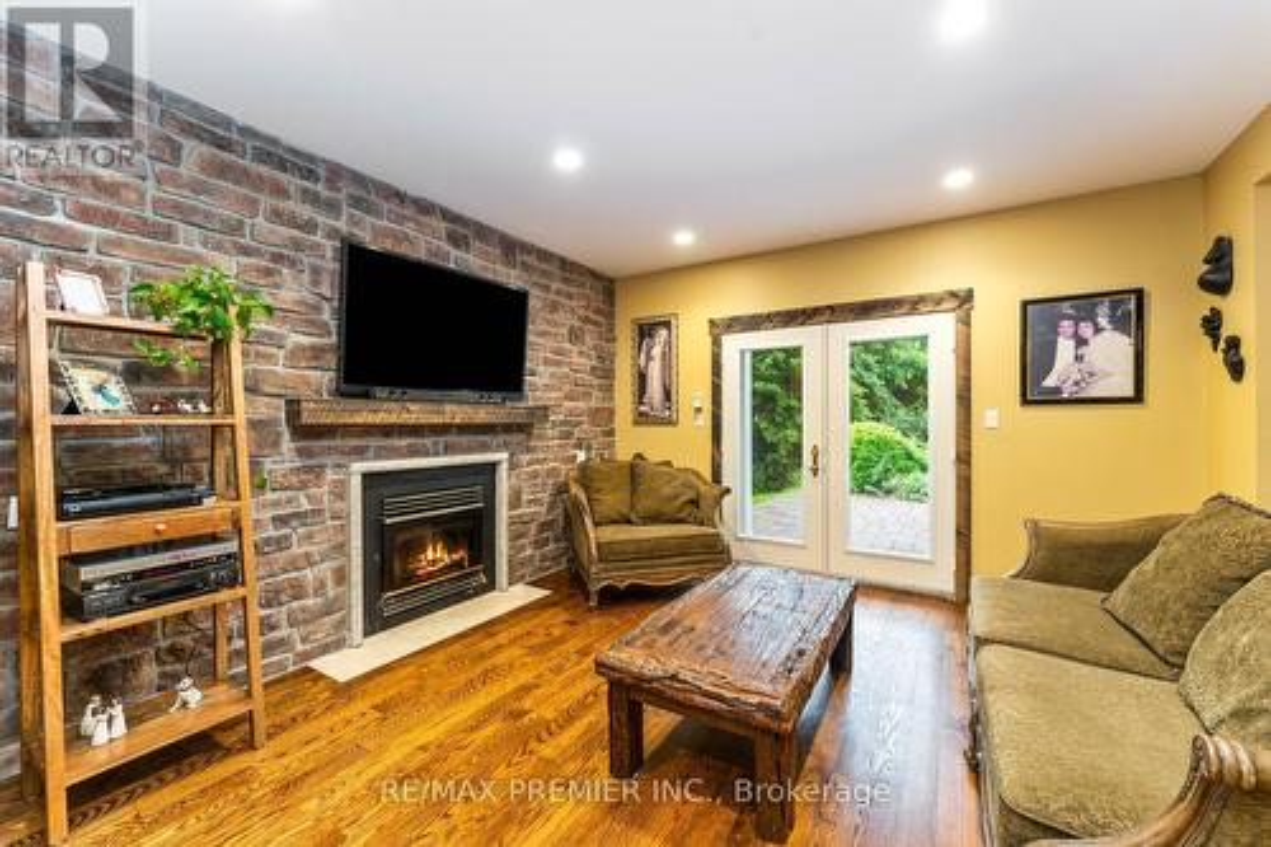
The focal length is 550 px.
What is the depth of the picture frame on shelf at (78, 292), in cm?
180.1
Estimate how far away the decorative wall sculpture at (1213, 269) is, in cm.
266.1
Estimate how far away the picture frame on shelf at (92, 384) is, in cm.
184.9
